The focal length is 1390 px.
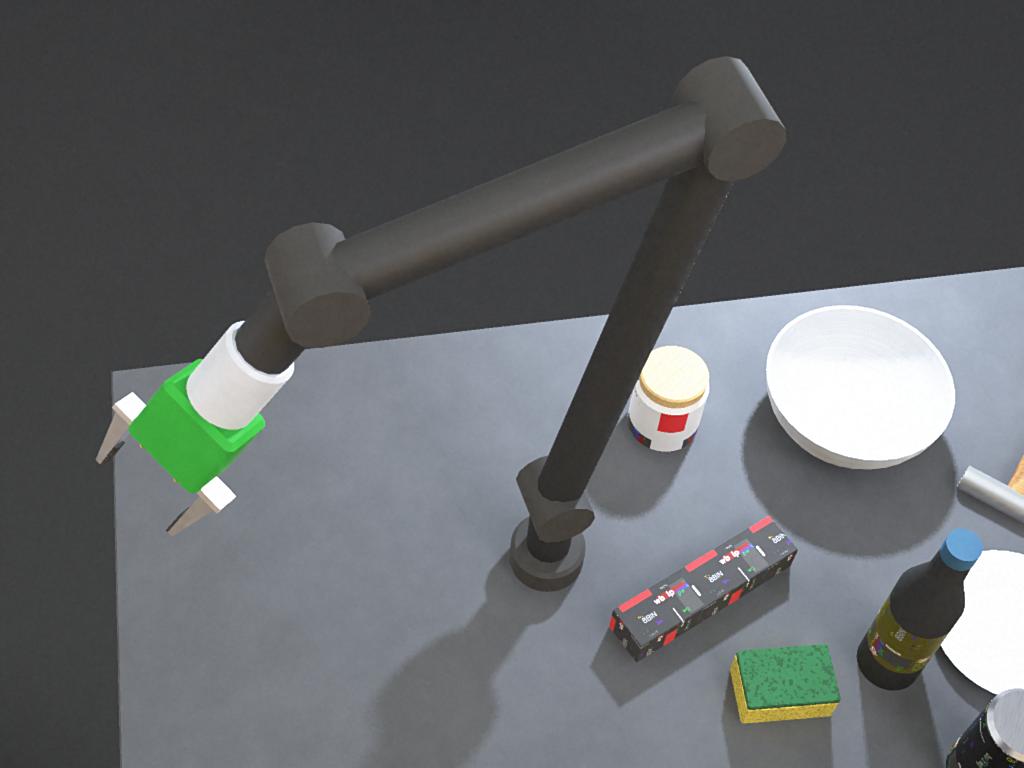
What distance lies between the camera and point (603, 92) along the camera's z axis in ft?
9.89

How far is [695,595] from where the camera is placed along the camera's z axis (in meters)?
1.31

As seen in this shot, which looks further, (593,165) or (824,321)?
(824,321)

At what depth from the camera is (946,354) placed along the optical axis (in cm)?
153.8

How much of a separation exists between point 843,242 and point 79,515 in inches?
61.03

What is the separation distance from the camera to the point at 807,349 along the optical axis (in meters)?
1.49

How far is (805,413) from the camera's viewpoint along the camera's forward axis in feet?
4.85

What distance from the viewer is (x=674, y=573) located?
132.7 cm

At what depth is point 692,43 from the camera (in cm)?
311.7

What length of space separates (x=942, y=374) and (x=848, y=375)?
0.342ft

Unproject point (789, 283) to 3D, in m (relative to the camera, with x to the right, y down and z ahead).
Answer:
(0.544, -0.197, 2.732)

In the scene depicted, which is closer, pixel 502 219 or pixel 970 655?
pixel 502 219

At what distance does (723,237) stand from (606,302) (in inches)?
11.75

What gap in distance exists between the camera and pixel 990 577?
4.499 ft

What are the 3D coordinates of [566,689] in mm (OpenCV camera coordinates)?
(51, 283, 1292)

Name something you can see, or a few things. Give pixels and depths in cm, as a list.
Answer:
- box (702, 588): 131.9 cm
- sponge (784, 683): 126.4 cm

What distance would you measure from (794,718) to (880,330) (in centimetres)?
43.7

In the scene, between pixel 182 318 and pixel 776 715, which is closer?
pixel 776 715
